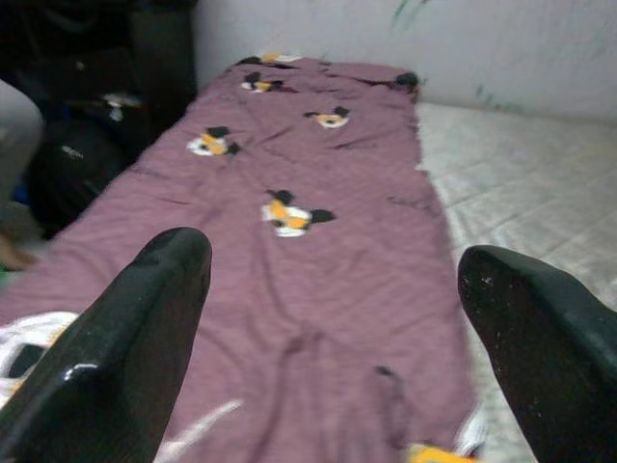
distance the spot at pixel (144, 62) and the spot at pixel (384, 141)
Report lengths in centimetres. A rough figure will do. -> 66
Tell me the distance from the viewpoint to the spot at pixel (311, 422). Report lengths in centimetres. A rough figure will do. -> 35
What distance is there between the spot at pixel (182, 356) and the spot at pixel (393, 232), in centimetres? A rough figure will do. -> 61
Checking: how far is the spot at pixel (182, 356) from my camera right now, in centimetres? A rough figure will do. -> 8
Camera-to-spot at pixel (481, 229) range, in centimetres? A rough figure will do. -> 74
